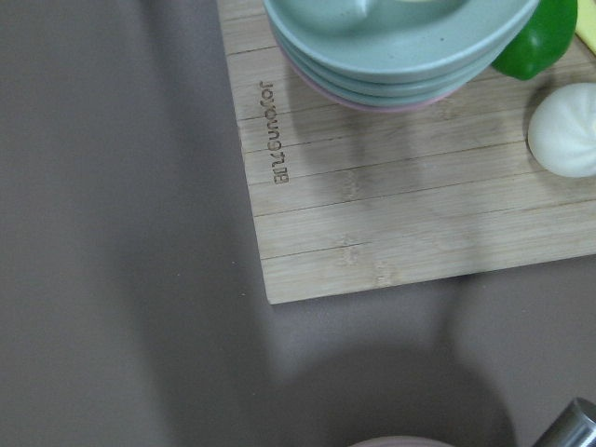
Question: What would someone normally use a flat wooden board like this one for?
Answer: chopping food

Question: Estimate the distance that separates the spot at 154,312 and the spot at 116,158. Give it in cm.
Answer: About 11.8 centimeters, straight-line.

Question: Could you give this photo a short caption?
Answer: Kitchen items on a grey surface

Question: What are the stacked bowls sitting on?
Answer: a wooden board

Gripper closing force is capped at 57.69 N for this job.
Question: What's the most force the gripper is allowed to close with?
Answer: 57.69 N

